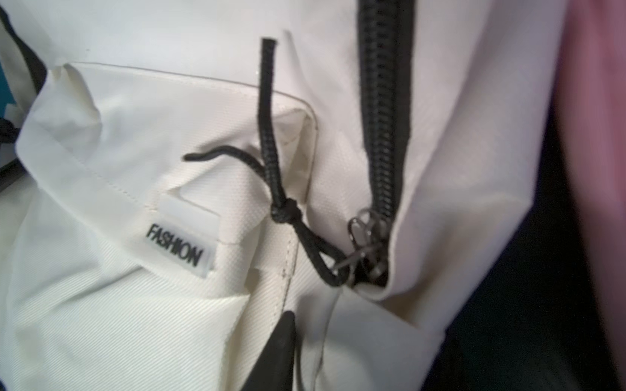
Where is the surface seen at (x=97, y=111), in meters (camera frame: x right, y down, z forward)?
(-0.126, -0.046, 0.152)

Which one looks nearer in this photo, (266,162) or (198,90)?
(266,162)

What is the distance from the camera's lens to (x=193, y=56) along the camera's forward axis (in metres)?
0.11

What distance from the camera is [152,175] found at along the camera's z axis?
0.12m

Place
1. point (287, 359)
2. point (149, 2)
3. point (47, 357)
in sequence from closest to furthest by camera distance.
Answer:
point (287, 359) < point (149, 2) < point (47, 357)

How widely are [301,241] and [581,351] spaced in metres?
0.09

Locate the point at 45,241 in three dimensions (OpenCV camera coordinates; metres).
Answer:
(-0.156, 0.025, 0.155)

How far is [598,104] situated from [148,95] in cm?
17.3

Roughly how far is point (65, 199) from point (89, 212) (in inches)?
0.79

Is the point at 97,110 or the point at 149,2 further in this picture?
the point at 97,110

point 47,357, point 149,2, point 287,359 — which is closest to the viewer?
point 287,359

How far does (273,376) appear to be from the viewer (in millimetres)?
70

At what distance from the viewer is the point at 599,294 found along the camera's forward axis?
7.1 centimetres

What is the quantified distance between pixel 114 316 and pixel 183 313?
4.0cm

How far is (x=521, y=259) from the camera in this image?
82mm

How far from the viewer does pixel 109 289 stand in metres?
0.13

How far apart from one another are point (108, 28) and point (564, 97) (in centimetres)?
19.5

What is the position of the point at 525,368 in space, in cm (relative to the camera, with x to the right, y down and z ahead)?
(7.1, 5.4, 8.2)

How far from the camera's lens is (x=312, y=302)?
0.09 m

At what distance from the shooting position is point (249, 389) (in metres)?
0.07

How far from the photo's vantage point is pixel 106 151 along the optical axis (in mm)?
137

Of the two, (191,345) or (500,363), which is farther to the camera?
(191,345)
